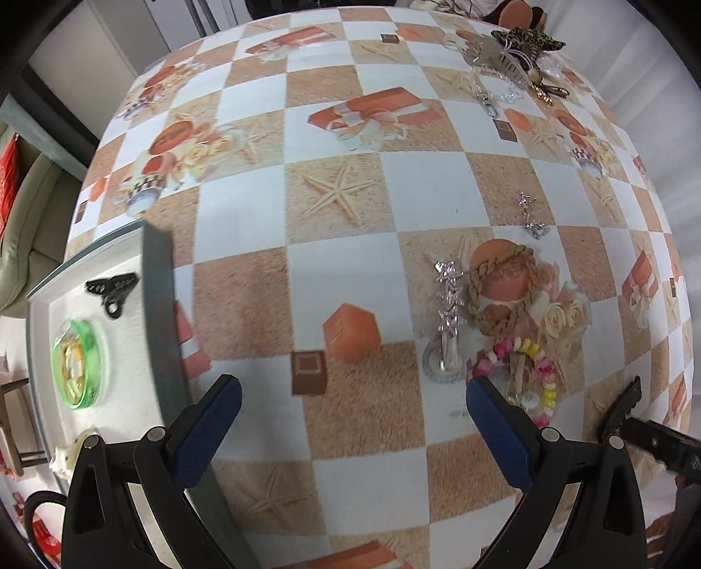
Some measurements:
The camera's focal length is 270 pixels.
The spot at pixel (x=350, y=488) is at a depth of 0.13 m.
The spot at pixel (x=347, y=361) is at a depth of 0.15 m.
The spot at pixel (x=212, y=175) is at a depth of 0.17 m.
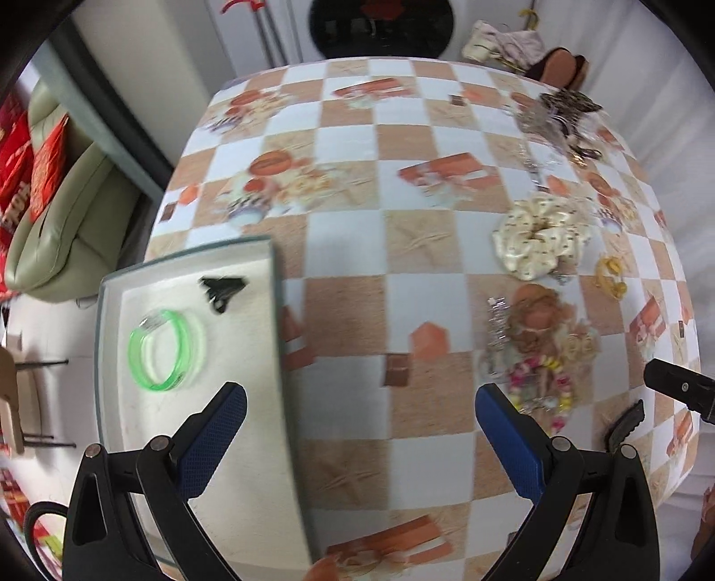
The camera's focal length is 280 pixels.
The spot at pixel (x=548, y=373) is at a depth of 0.19 m.
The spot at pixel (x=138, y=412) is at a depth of 0.19 m.
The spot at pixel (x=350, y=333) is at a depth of 0.21 m.
